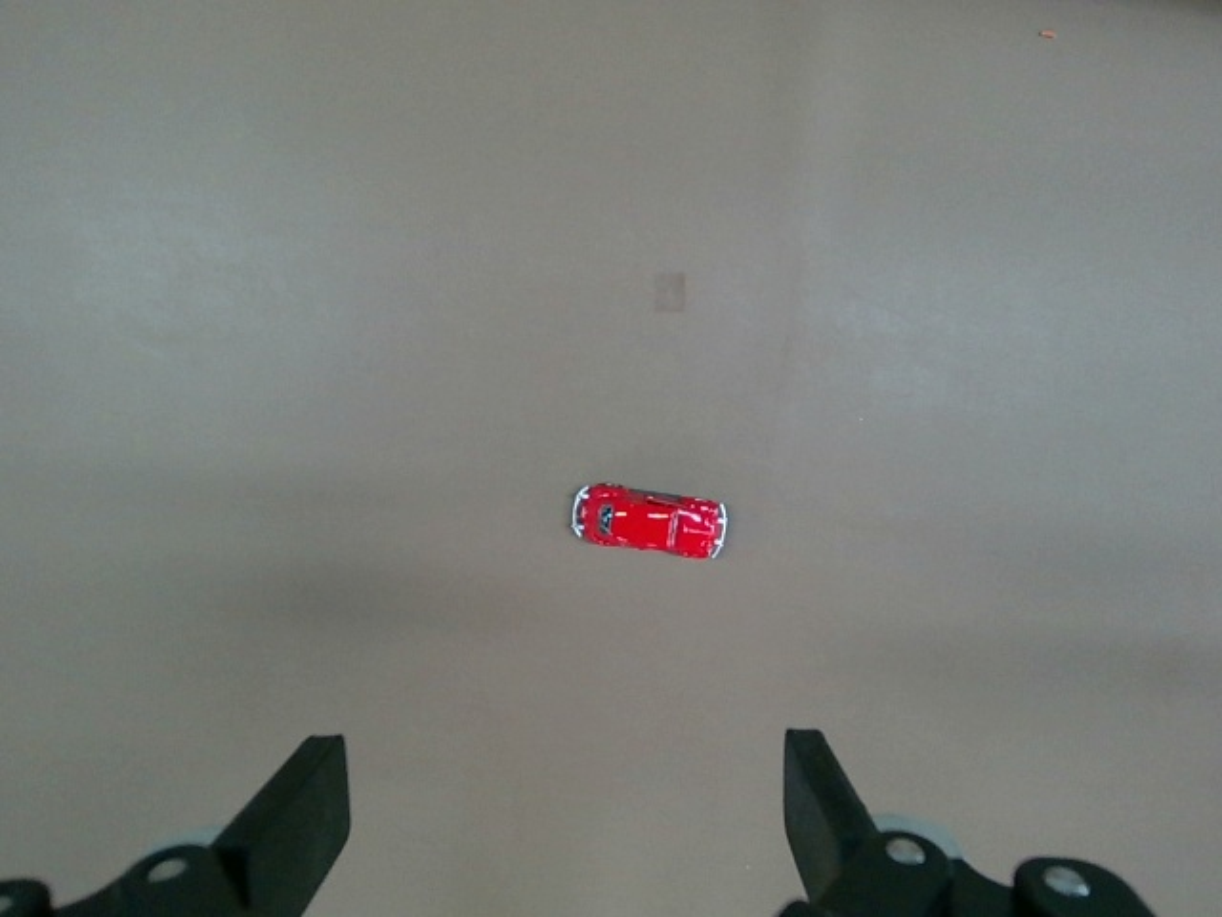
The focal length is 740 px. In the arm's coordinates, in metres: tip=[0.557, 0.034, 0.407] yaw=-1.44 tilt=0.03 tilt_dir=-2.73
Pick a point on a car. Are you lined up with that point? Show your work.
Car: at (613, 516)
Going straight down, the gripper lands at: (599, 486)
Error right in the image ≈ 0.010 m
Error up in the image ≈ -0.021 m
Image right, in the arm's axes = (cos(yaw), sin(yaw)) = (cos(-1.44), sin(-1.44)) = (0.130, -0.991)
Image up, in the arm's axes = (-sin(yaw), cos(yaw)) = (0.991, 0.130)
Move = error right × image right + error up × image up = 0.010 × (0.130, -0.991) + (-0.021) × (0.991, 0.130) = (-0.020, -0.013) m
Goal = tip + move = (0.557, 0.034) + (-0.020, -0.013) = (0.537, 0.021) m
Length of the move = √((-0.020)² + (-0.013)²) = 0.024 m
Lined up (within 0.02 m)? 0.024 ≥ 0.02, so no
